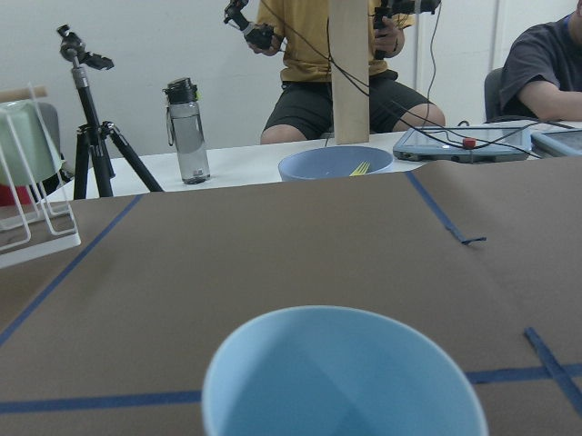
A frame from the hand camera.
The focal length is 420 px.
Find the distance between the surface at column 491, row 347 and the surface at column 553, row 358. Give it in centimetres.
It's about 4.3 cm.
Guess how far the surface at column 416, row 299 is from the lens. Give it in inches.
Roughly 16.6 in from the viewpoint.
